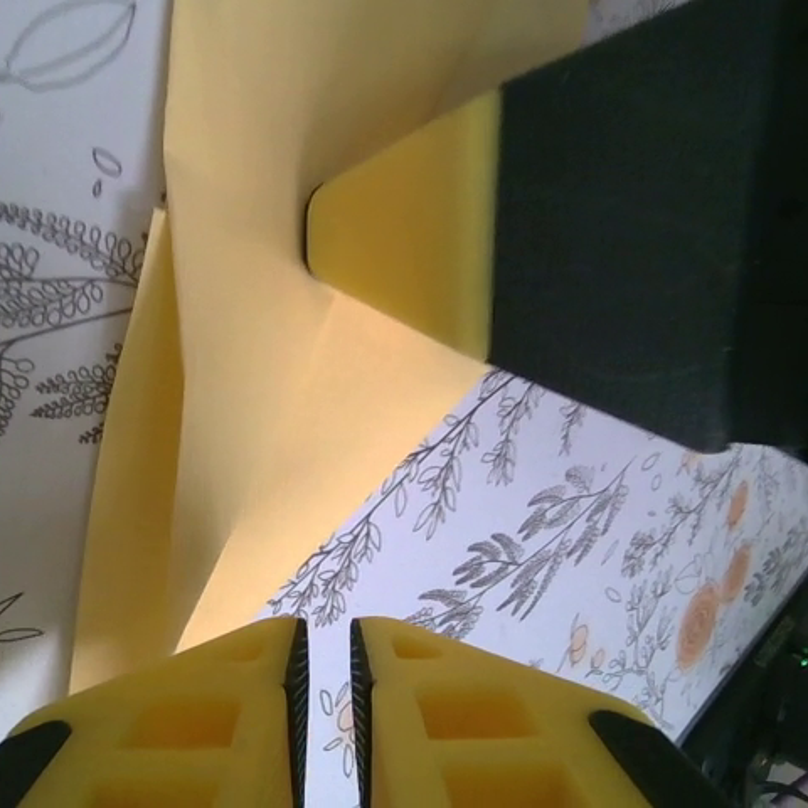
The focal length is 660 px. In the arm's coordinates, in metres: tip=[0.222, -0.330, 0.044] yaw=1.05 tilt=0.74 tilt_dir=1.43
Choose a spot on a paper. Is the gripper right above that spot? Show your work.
Paper: at (263, 339)
Where the gripper would land: (217, 572)
Gap right in the picture ~ 0.011 m
Gap up in the picture ~ 0.041 m
Picture right, in the arm's axes = (cos(yaw), sin(yaw)) = (cos(1.05), sin(1.05)) = (0.498, 0.867)
Picture up, in the arm's axes = (-sin(yaw), cos(yaw)) = (-0.867, 0.498)
Move = gap right * picture right + gap up * picture up = 0.011 * (0.498, 0.867) + 0.041 * (-0.867, 0.498) = (-0.030, 0.030) m
Goal = tip + move = (0.222, -0.330) + (-0.030, 0.030) = (0.192, -0.300) m
Length of the move = sqrt((-0.030)**2 + 0.030**2) = 0.042 m
Lined up (within 0.02 m)? 0.042 >= 0.02, so no
